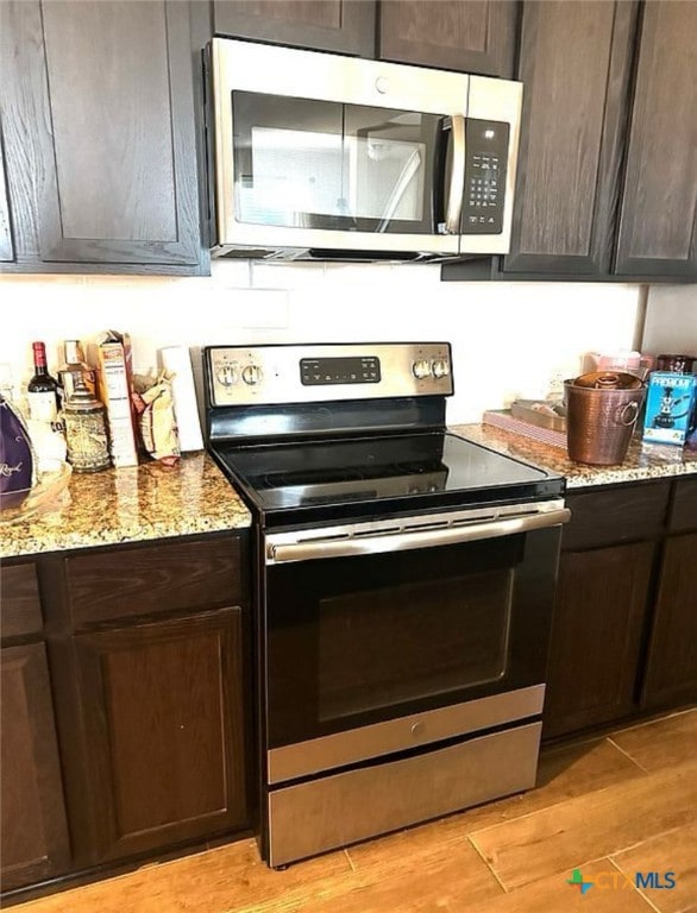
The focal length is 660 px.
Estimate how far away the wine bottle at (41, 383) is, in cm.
161.0
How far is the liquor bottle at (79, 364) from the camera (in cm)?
161.2
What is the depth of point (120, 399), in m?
1.590
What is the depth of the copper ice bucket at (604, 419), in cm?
170.8
